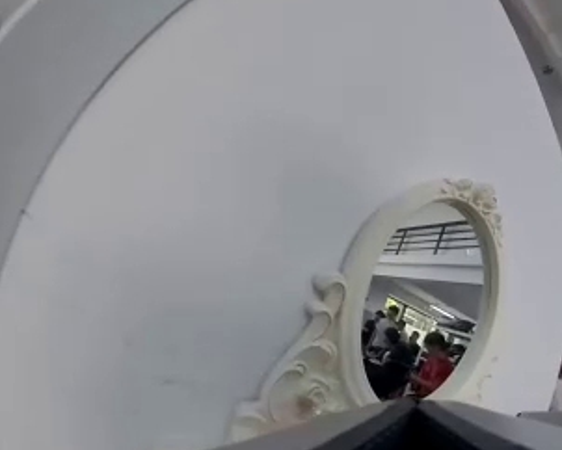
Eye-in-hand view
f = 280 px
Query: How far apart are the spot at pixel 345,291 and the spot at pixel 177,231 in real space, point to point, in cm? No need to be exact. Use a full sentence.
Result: The spot at pixel 345,291 and the spot at pixel 177,231 are 32 centimetres apart.
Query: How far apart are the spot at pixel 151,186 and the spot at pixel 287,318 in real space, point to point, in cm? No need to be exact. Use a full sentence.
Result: The spot at pixel 151,186 and the spot at pixel 287,318 are 34 centimetres apart.
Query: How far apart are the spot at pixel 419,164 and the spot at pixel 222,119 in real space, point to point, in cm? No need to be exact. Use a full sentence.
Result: The spot at pixel 419,164 and the spot at pixel 222,119 are 46 centimetres apart.
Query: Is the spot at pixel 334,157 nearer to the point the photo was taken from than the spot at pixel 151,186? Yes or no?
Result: No.
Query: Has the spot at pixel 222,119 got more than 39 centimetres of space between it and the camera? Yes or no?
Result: Yes.
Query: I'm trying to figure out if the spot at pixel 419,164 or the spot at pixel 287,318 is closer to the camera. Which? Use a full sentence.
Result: Out of the spot at pixel 419,164 and the spot at pixel 287,318, closest to the camera is the spot at pixel 287,318.
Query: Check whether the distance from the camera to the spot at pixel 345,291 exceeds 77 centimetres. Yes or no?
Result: No.
